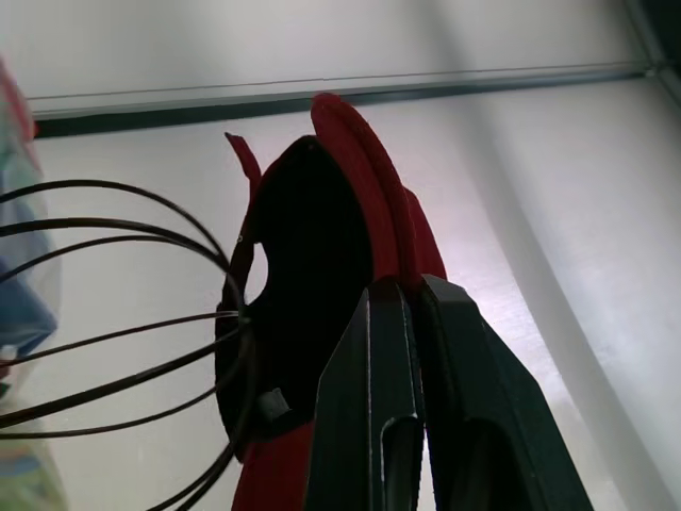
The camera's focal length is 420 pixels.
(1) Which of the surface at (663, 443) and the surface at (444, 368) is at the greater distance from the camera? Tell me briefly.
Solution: The more distant is the surface at (663, 443).
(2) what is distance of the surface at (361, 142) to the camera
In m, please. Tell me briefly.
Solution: That's 0.109 m.
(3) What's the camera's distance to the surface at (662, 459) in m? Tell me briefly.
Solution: It's roughly 0.716 m from the lens.
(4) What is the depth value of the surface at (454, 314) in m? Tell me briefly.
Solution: It's roughly 0.075 m from the lens.
